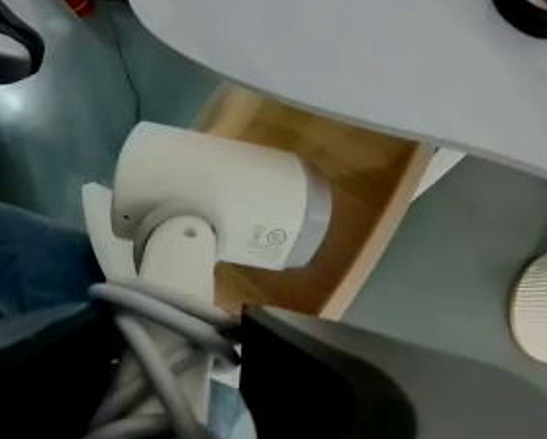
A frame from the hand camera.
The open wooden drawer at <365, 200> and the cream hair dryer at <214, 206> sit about 10.7 in from each other.
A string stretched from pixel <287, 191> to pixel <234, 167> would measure 1.1 in.
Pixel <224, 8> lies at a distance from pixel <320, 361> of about 8.8 in.
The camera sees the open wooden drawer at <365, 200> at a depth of 14.3 in.
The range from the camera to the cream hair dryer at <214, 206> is 5.1 in.
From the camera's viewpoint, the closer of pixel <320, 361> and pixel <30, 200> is pixel <320, 361>.
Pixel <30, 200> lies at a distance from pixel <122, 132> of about 25.7 in.
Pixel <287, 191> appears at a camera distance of 5.5 in.
